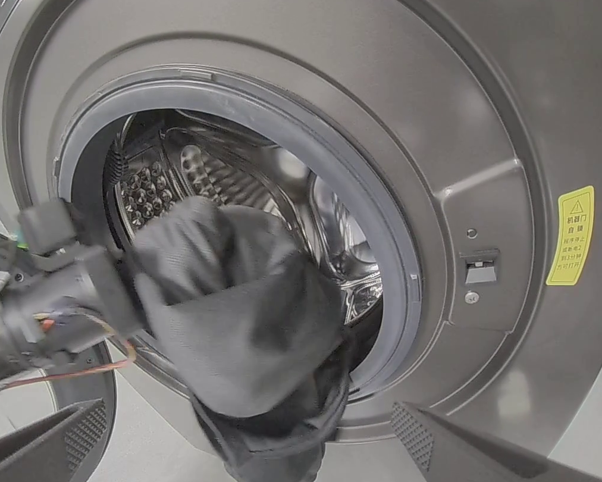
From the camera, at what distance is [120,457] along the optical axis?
1.887 feet

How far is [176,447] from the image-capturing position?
58.6 cm

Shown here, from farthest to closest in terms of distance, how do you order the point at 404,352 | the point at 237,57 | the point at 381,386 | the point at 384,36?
the point at 381,386, the point at 404,352, the point at 237,57, the point at 384,36

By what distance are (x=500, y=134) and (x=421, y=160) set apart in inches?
1.47

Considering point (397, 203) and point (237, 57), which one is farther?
point (397, 203)

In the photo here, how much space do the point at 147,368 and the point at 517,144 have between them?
1.481 ft

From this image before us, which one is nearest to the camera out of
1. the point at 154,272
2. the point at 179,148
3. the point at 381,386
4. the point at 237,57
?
the point at 237,57

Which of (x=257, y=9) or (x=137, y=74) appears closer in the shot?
(x=257, y=9)

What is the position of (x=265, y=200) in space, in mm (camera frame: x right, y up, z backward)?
(-59, 69, -520)

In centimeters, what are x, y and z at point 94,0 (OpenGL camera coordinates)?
(-11.0, 14.0, -12.3)

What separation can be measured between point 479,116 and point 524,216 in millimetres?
53

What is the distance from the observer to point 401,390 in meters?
0.237

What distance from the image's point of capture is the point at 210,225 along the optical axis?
172 millimetres

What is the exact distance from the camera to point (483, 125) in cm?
12.2

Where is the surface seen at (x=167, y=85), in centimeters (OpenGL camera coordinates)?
(-6.9, 8.5, -14.6)

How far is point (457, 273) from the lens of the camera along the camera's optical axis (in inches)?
6.63

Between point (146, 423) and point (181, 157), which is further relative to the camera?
point (146, 423)

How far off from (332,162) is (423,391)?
19.6cm

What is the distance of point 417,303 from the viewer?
181 millimetres

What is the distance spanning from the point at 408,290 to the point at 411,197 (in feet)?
0.188

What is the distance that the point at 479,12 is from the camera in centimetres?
9.5

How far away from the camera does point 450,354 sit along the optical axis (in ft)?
0.659

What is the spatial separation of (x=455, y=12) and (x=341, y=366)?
0.238 m
